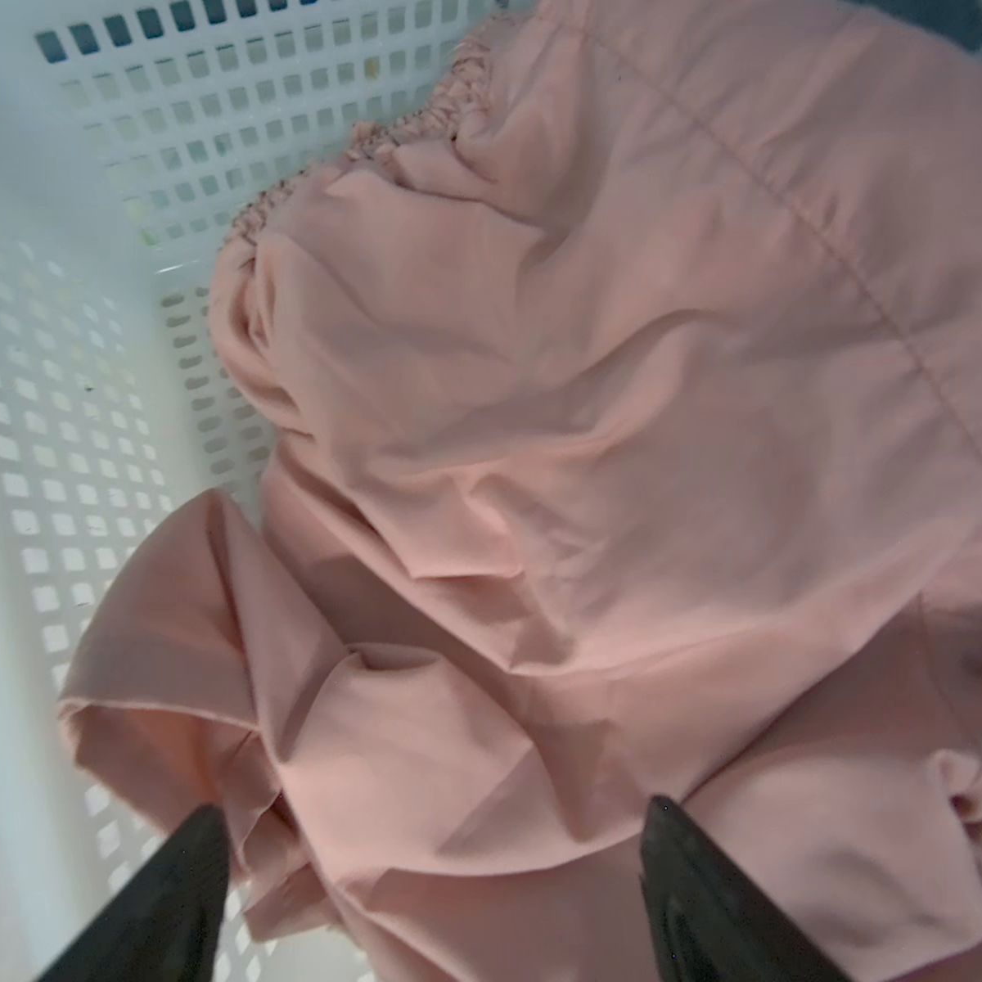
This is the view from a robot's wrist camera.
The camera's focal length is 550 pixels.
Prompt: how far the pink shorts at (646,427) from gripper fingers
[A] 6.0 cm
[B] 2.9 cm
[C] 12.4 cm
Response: [C] 12.4 cm

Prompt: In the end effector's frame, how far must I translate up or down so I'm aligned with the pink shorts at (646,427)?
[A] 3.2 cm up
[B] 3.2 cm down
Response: [A] 3.2 cm up

